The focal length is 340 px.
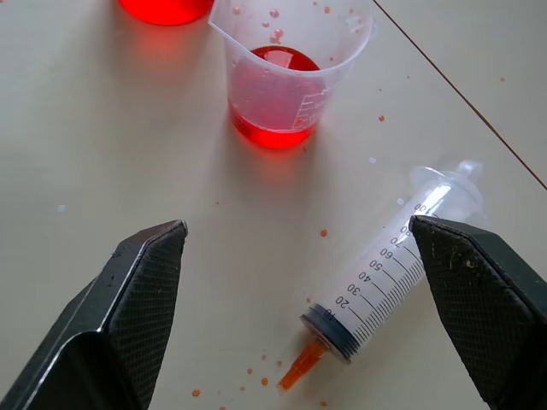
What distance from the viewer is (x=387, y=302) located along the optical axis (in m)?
0.19

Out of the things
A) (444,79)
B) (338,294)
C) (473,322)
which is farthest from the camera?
(444,79)

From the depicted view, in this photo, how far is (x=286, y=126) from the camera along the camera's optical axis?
21.3 centimetres

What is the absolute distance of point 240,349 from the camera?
0.20 meters

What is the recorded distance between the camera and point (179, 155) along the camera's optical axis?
9.12 inches

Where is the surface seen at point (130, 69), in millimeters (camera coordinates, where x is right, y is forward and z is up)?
(-102, 246, 100)

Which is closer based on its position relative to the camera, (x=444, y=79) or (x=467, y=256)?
(x=467, y=256)

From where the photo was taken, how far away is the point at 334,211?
23.3 cm

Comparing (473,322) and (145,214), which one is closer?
(473,322)

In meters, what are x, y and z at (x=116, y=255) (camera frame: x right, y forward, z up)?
(-0.033, 0.072, -0.011)

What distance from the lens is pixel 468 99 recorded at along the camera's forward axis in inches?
11.02

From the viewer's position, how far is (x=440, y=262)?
8.5cm

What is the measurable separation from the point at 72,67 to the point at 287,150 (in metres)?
0.17

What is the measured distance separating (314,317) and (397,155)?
0.14 m

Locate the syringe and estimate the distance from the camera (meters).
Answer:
(389, 268), 0.202 meters

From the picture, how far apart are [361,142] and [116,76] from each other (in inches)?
7.30

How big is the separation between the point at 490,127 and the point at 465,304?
0.26 meters

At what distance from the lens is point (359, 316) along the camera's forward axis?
0.19 metres
